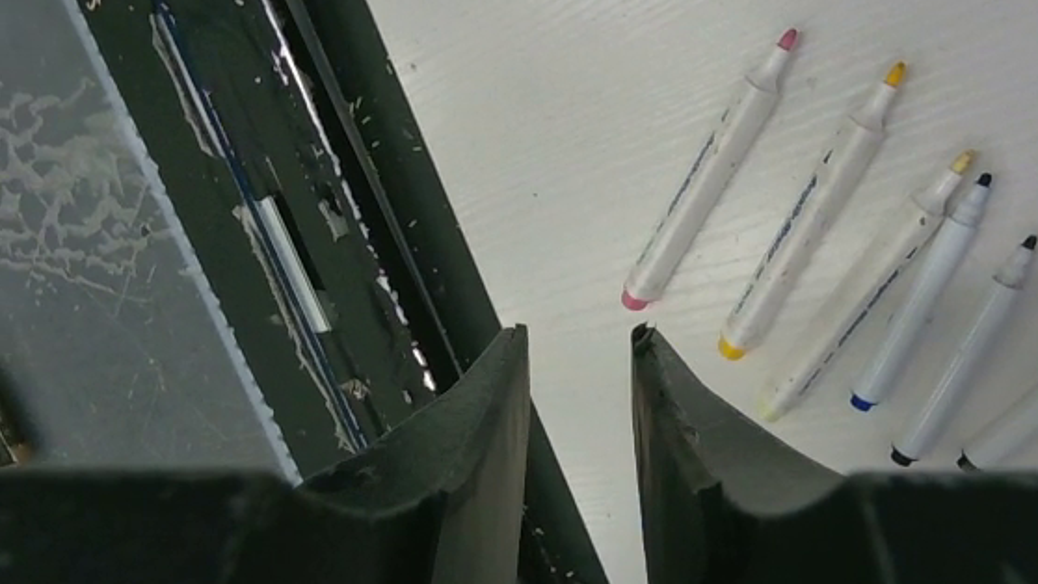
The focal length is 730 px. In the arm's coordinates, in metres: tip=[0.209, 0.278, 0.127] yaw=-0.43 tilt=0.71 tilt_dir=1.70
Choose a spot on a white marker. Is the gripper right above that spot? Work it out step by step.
White marker: at (724, 151)
Where the gripper would land: (722, 213)
Error right in the picture ≈ 0.002 m
Error up in the picture ≈ 0.023 m
Picture right, in the arm's axes = (cos(yaw), sin(yaw)) = (cos(-0.43), sin(-0.43)) = (0.909, -0.417)
Picture up, in the arm's axes = (-sin(yaw), cos(yaw)) = (0.417, 0.909)
Move = error right × picture right + error up × picture up = 0.002 × (0.909, -0.417) + 0.023 × (0.417, 0.909) = (0.011, 0.020) m
Target = tip + move = (0.209, 0.278) + (0.011, 0.020) = (0.220, 0.298) m
Length of the move = √(0.011² + 0.020²) = 0.023 m
Lined up (within 0.02 m)? 0.023 ≥ 0.02, so no
